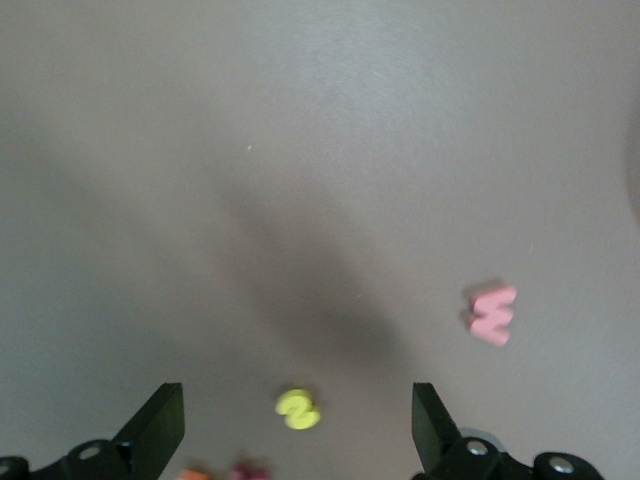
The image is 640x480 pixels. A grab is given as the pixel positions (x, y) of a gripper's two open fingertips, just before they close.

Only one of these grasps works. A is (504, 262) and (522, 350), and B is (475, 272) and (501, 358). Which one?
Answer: B

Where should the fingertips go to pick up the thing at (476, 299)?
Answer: [[449, 314], [526, 313]]

